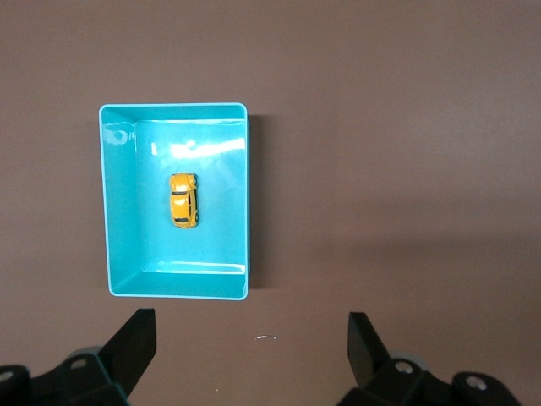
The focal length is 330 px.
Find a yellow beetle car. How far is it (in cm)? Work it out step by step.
Pixel: (183, 183)
Edge pixels: (182, 172), (185, 227)
Apparent span = sqrt((185 - 182)^2 + (227 - 172)^2) = 55 px
Physical span: about 10.2 cm
Depth = focal length * physical span / apparent span = 330 * 10.2 / 55 = 61.2 cm
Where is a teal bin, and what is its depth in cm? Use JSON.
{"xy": [153, 143], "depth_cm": 62.3}
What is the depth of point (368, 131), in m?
0.59
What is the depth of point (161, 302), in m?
0.66
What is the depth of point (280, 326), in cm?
65.3
